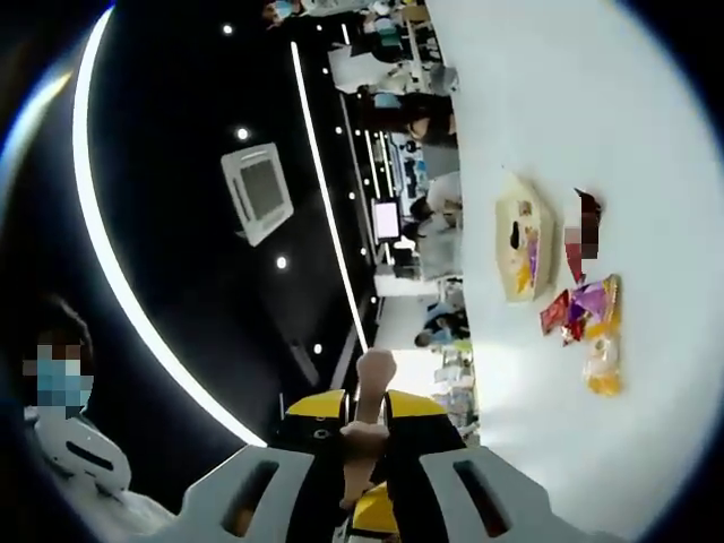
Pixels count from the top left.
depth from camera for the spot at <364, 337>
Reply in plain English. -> Maybe 5.43 metres.
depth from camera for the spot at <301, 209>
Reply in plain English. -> Maybe 3.35 metres.
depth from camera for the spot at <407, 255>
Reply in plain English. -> Maybe 4.01 metres.
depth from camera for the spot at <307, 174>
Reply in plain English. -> Maybe 3.40 metres.
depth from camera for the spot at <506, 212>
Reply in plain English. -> Maybe 0.38 metres.
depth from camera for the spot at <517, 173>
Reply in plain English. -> Maybe 0.32 metres.
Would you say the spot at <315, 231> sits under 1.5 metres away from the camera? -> Nope
